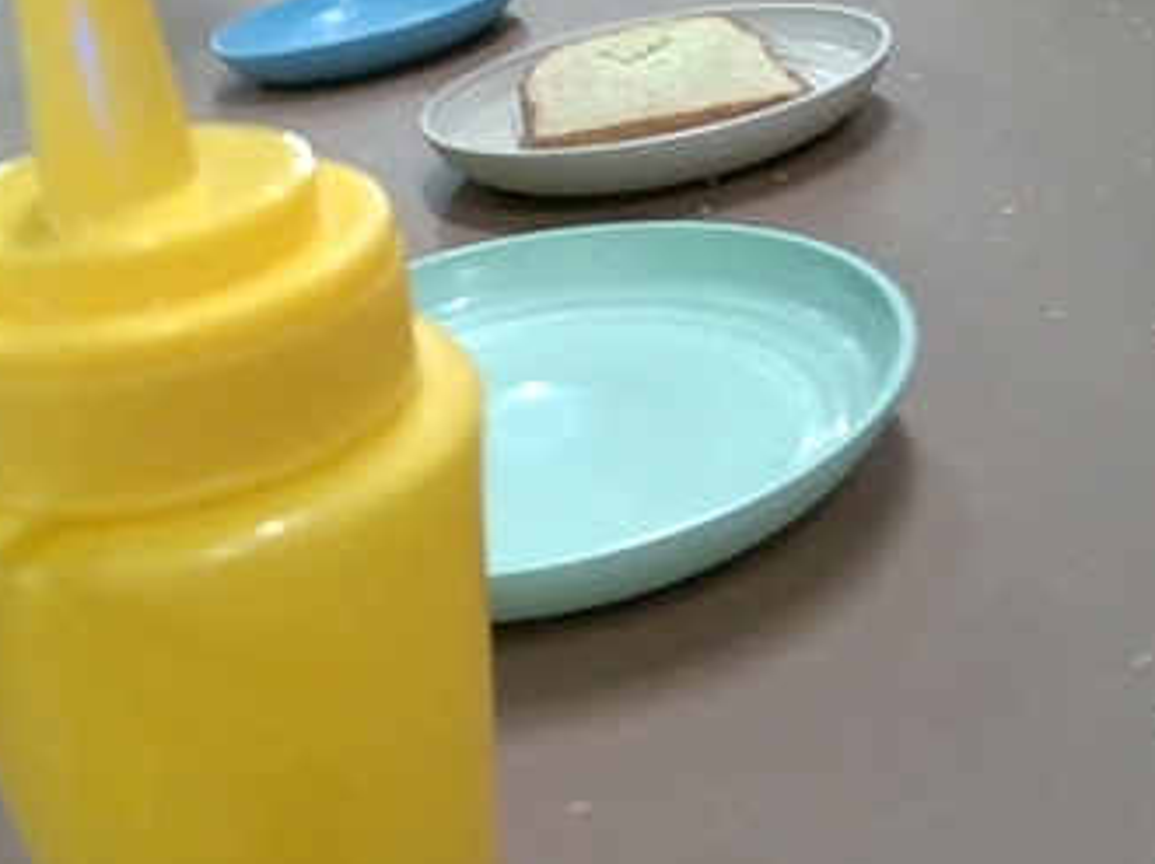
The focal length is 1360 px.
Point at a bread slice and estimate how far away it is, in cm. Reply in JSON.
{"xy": [691, 71], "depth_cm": 57.4}
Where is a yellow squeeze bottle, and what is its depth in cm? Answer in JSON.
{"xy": [155, 344], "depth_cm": 7.6}
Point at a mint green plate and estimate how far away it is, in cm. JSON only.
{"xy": [691, 376], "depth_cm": 37.8}
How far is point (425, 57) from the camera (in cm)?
80.7
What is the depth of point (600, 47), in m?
0.632
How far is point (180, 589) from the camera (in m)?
0.082
